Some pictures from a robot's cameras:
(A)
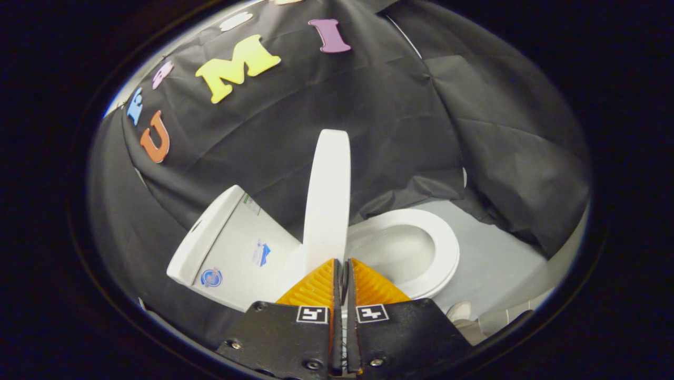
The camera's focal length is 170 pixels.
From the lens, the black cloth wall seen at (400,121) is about 34.4 inches away.
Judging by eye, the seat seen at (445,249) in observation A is 14.8 inches from the camera.
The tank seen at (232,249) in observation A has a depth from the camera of 12.9 inches.
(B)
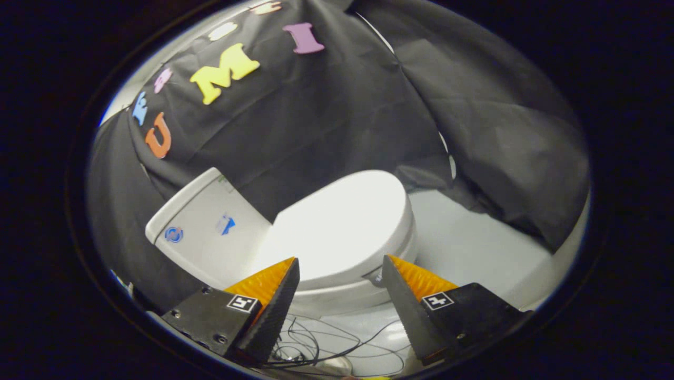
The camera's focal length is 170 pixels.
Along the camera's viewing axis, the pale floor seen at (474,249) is 19.5 inches out.
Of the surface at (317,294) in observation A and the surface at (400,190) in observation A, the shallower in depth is the surface at (317,294) in observation A.
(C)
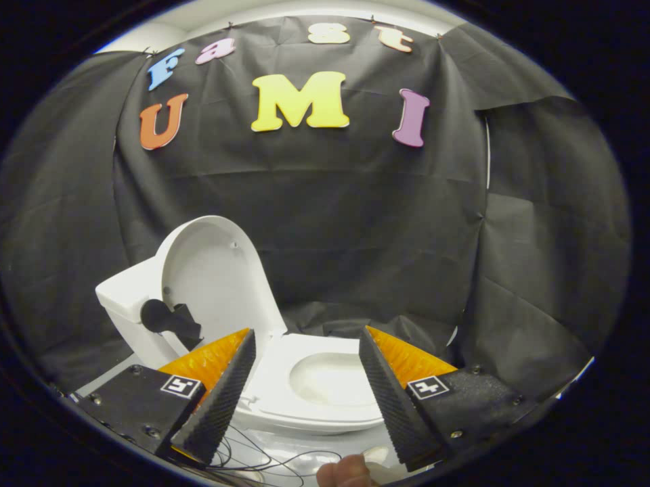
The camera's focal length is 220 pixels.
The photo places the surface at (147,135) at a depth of 28.1 inches.
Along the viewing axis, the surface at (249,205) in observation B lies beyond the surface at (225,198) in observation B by 4.1 inches.
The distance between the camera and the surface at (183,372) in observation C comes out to 2.9 inches.
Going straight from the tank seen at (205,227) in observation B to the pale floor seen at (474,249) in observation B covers 37.6 inches.
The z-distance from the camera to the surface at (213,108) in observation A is 22.7 inches.
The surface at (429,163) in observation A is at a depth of 39.6 inches.
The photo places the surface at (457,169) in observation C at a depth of 30.8 inches.
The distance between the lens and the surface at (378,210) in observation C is 38.1 inches.
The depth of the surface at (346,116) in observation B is 35.1 inches.
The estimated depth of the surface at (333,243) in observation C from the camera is 40.8 inches.
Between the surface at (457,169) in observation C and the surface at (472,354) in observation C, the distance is 38.4 inches.
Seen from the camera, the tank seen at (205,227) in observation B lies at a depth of 14.0 inches.
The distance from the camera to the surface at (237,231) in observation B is 18.5 inches.
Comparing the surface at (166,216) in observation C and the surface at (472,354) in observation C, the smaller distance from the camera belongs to the surface at (472,354) in observation C.
